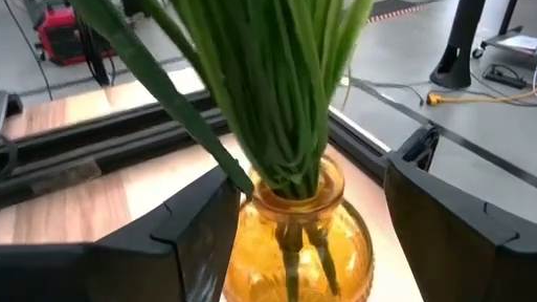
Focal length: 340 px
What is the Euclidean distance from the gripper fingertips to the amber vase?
Distance is 0.025 m.
